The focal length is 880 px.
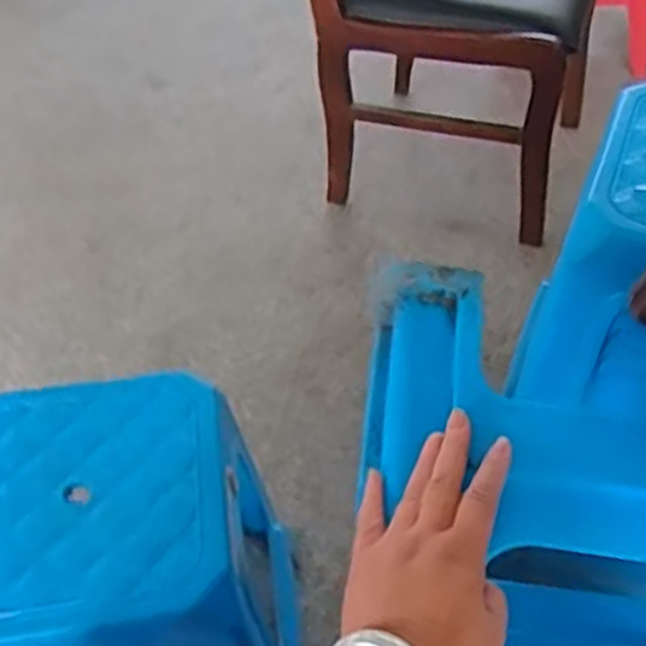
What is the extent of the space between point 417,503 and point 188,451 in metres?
0.367

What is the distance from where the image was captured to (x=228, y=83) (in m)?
1.968

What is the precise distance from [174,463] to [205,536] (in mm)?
85

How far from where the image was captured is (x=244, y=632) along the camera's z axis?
787 mm

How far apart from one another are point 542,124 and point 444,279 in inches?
36.08

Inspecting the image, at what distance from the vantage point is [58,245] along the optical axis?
1715mm

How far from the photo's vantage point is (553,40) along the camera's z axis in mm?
1351

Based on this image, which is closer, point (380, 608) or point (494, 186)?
point (380, 608)

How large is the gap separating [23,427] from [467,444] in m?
0.492

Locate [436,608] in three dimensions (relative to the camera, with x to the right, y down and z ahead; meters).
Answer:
(0.064, 0.155, 0.479)

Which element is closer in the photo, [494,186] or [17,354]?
[17,354]

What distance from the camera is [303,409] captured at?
1.473m

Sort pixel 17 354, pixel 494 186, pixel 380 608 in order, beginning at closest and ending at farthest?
pixel 380 608, pixel 17 354, pixel 494 186

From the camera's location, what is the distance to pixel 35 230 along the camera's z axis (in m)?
1.736

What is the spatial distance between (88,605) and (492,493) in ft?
1.335

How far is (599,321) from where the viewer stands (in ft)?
2.626

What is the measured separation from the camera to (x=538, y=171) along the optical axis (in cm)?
148.3

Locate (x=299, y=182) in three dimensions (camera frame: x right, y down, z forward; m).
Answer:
(-0.042, -0.283, 1.767)

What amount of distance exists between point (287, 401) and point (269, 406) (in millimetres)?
34

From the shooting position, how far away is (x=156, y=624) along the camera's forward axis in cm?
77.0

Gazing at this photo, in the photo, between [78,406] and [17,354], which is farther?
[17,354]

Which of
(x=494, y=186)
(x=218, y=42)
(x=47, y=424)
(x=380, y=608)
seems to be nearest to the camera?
(x=380, y=608)

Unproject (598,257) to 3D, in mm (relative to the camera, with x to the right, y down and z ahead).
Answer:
(251, -60, 774)
